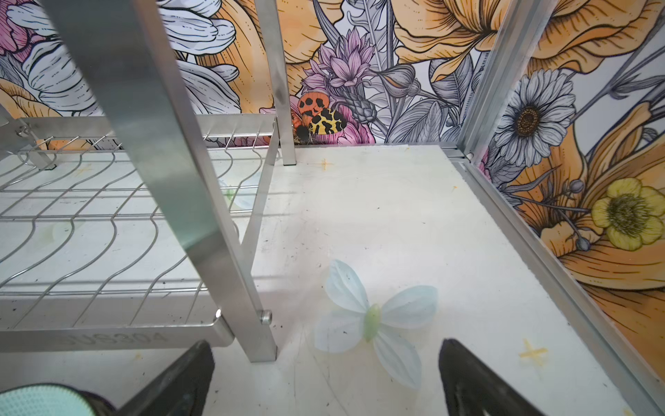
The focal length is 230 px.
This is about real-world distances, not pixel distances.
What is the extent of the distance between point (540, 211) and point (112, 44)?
0.436m

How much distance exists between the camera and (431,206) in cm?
29.7

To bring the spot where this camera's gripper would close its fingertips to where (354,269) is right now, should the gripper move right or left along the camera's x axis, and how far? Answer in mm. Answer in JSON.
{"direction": "right", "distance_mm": 29}

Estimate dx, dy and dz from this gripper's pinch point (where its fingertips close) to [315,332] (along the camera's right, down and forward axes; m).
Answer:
(-0.008, 0.036, 0.098)

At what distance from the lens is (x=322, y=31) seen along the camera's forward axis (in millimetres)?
335

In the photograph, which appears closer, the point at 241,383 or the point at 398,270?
the point at 241,383

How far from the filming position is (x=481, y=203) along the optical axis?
30.2 cm

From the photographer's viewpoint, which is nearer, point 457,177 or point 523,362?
point 523,362

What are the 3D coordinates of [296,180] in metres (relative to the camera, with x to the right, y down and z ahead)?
(-0.042, -0.054, 0.338)

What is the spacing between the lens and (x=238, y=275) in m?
0.106

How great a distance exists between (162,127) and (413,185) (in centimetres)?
31.4

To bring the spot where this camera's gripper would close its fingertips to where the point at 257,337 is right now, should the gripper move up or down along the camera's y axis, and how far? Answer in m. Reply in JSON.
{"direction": "down", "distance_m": 0.019}

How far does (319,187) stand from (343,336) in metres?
0.190

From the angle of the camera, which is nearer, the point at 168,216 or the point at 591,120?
the point at 168,216

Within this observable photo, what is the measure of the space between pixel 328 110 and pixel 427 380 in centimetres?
38.3

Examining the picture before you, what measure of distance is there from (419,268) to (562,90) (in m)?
0.284

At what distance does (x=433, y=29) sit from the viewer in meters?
0.339

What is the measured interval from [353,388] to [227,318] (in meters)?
0.102

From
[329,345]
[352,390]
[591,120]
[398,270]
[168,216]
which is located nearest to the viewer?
[168,216]

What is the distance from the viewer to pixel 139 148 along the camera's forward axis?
66mm

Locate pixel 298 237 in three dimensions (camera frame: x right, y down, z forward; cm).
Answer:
(-3.2, 1.9, 26.3)

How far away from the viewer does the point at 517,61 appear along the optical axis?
338 millimetres

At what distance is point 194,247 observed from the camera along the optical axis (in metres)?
0.093

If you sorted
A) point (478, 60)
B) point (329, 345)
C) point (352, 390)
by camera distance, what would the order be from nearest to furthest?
point (352, 390), point (329, 345), point (478, 60)

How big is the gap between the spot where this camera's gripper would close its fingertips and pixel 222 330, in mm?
75

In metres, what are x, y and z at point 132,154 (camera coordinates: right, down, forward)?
(-0.056, -0.018, 0.068)

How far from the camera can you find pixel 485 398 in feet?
0.218
